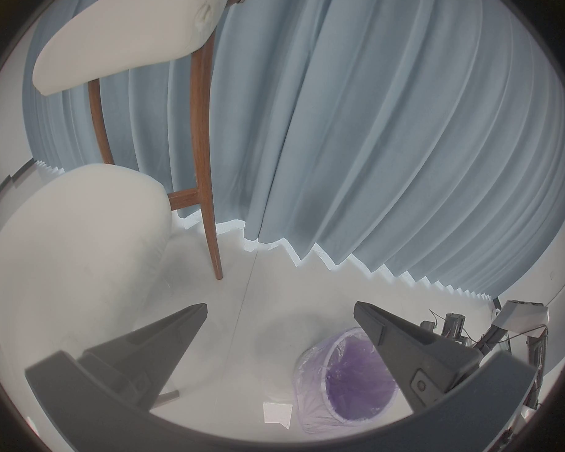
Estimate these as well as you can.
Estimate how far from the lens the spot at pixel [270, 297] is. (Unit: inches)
22.2 inches.

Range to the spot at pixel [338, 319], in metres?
0.562 metres.

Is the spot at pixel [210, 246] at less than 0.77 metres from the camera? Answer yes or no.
Yes.

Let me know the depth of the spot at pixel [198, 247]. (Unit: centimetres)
61.5 centimetres.

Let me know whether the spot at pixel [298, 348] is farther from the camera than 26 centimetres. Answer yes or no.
Yes.

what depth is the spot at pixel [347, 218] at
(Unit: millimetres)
609 millimetres.

